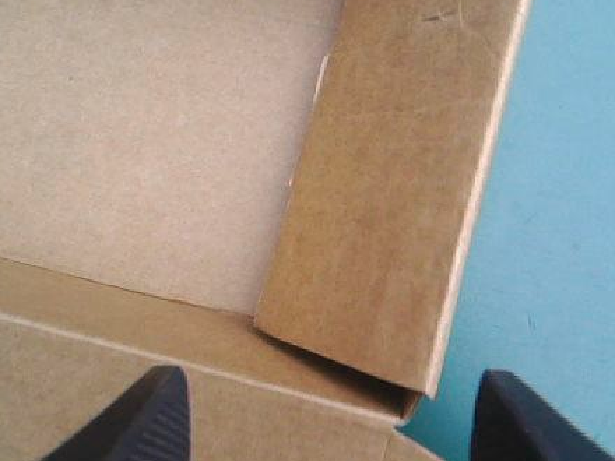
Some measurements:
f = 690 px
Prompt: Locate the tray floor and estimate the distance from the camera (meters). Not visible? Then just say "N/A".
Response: (115, 115), 0.321 m

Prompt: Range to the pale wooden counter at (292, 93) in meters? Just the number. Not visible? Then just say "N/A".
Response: N/A

